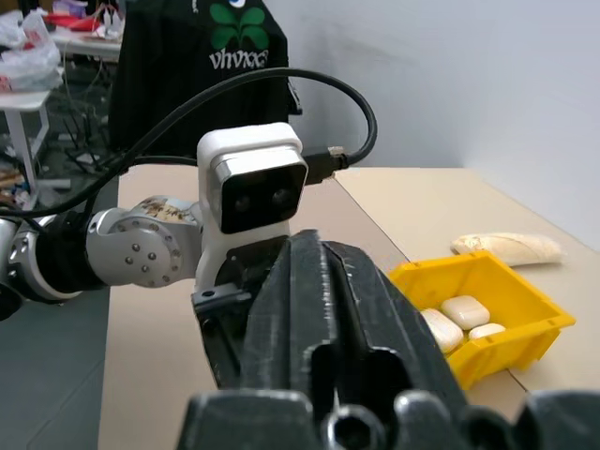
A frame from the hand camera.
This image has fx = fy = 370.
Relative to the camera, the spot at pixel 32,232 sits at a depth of 25.9 cm.
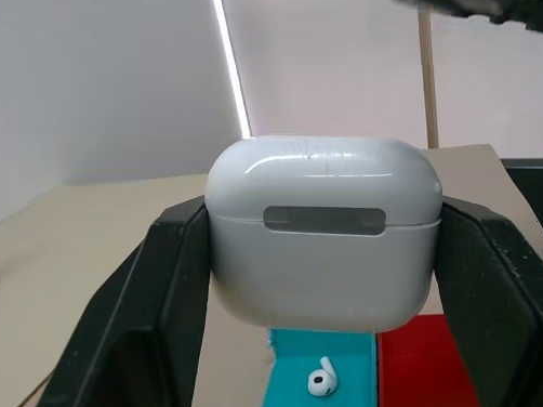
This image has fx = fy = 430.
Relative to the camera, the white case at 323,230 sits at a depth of 8.6 cm.
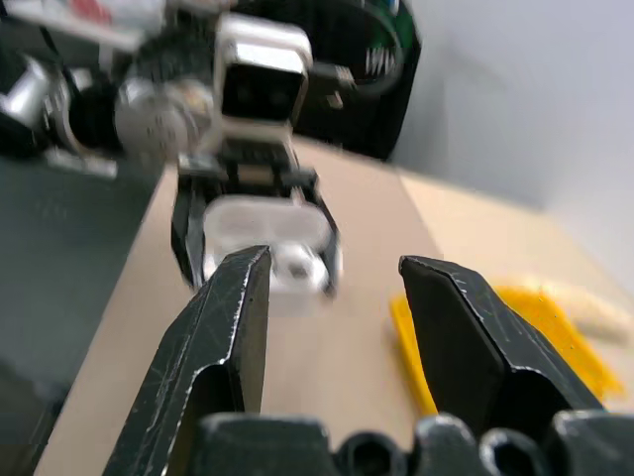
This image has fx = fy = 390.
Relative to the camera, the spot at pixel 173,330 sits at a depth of 6.3 cm.
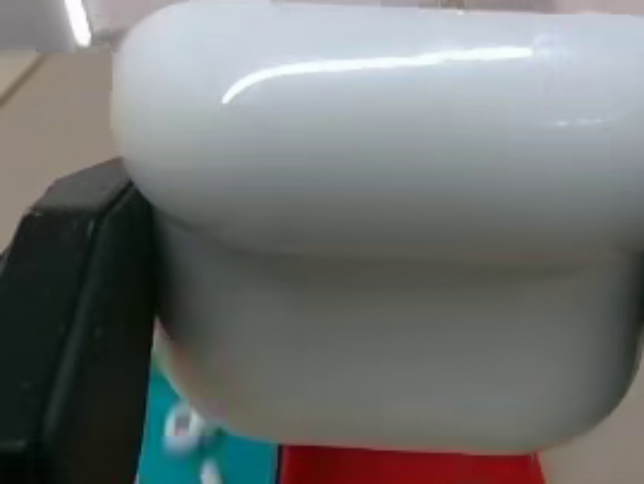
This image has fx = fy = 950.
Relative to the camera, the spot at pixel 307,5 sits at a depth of 8.1 cm.
